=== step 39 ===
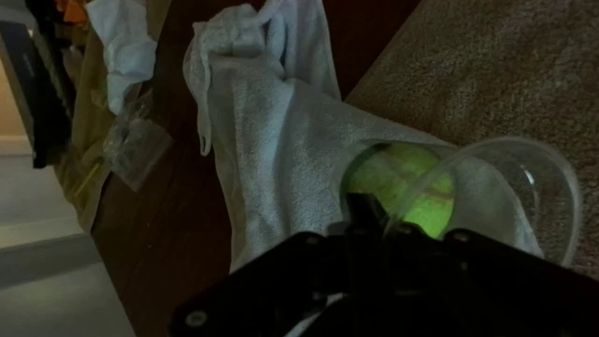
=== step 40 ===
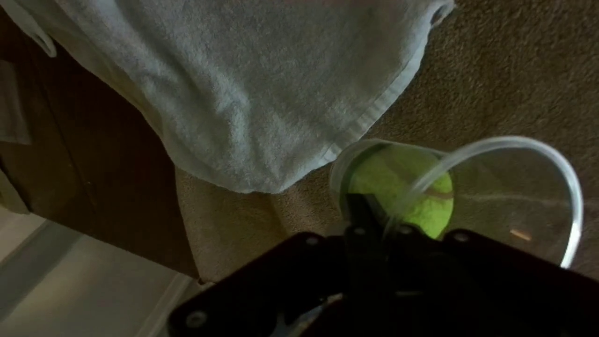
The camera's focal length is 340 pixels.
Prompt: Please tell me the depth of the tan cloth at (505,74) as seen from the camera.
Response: 10.9 inches

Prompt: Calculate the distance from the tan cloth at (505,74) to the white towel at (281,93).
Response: 7.6 inches

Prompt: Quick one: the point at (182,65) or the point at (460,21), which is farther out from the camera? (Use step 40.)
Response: the point at (182,65)

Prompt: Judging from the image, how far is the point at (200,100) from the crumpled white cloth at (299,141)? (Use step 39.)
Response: 5.8 inches

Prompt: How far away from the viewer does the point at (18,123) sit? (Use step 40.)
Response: 20.9 inches

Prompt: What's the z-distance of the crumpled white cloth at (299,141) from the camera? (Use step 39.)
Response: 13.9 inches

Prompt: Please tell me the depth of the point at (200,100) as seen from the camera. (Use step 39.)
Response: 16.5 inches

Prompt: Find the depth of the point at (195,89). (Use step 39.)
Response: 16.3 inches

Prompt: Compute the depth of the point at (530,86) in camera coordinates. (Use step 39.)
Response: 9.3 inches

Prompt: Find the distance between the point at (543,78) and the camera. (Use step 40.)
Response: 10.6 inches

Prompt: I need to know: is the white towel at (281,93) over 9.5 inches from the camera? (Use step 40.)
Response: yep

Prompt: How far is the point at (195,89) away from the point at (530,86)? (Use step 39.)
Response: 13.3 inches

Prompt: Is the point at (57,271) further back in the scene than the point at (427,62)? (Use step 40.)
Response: yep

